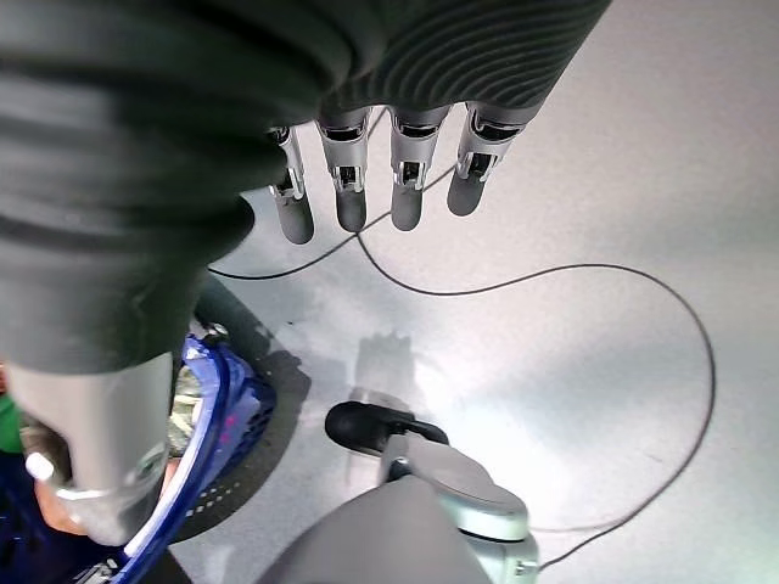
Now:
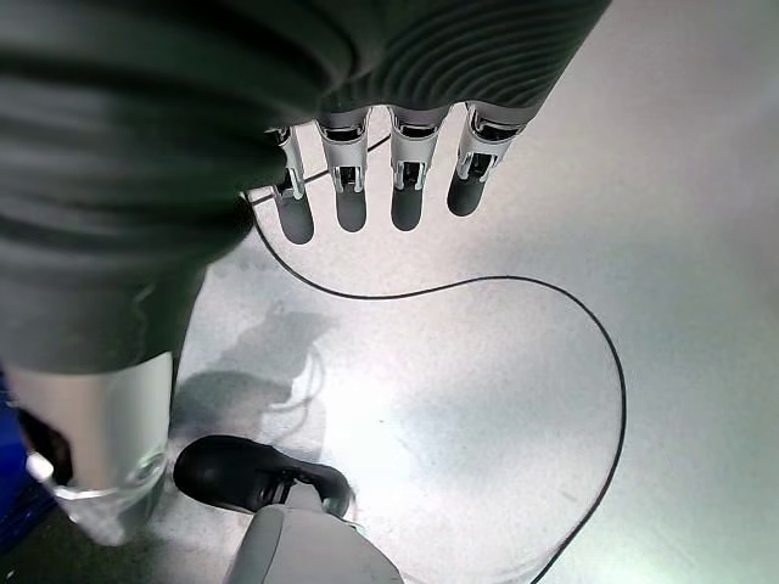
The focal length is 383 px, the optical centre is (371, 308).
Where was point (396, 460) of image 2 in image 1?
[486, 425]
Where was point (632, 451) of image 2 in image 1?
[723, 419]
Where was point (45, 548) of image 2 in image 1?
[240, 481]
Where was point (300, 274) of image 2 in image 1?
[397, 280]
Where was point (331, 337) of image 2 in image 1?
[425, 328]
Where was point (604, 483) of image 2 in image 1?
[693, 447]
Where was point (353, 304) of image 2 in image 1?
[440, 300]
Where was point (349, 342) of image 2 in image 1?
[441, 330]
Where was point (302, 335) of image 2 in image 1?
[402, 327]
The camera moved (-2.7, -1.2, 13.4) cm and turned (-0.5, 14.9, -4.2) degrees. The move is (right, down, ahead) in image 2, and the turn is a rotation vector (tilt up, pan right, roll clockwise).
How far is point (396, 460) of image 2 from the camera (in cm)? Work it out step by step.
Match in image 1: (486, 425)
Lens distortion: small
With the camera's turn undone = (486, 425) rotated by (0.5, -14.9, 4.2) degrees = (375, 421)
Disparity in y = 421 - 460 = -39 px
Pixels from centre = 421 - 308 = 113 px
Depth = (focal length · move down - pixels from centre · move ahead) / disparity = (383 · (-1.2) - 113 · 13.4) / (-39) = (-459.6 - 1514.2) / (-39) = -1973.8 / (-39) = 50.6 cm
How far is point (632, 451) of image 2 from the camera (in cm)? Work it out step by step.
Match in image 1: (723, 419)
Lens distortion: small
With the camera's turn undone = (723, 419) rotated by (0.5, -14.9, 4.2) degrees = (565, 415)
Disparity in x = 565 - 632 = -67 px
Pixels from centre = 565 - 371 = 194 px
Depth = (focal length · move right - pixels from centre · move ahead) / disparity = (383 · (-2.7) - 194 · 13.4) / (-67) = (-1034.1 - 2599.6) / (-67) = -3633.7 / (-67) = 54.2 cm
